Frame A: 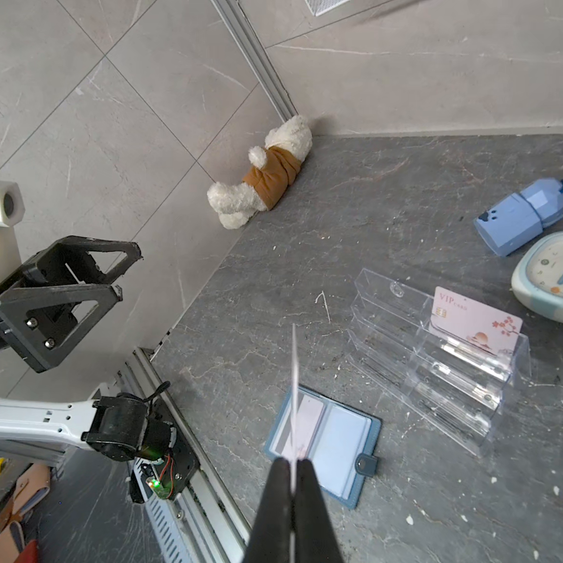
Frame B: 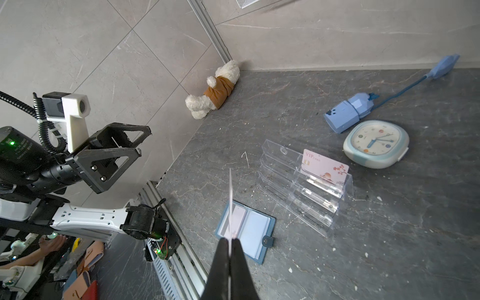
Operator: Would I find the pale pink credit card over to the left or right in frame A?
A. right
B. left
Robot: A
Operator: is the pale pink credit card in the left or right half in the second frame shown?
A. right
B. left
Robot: A
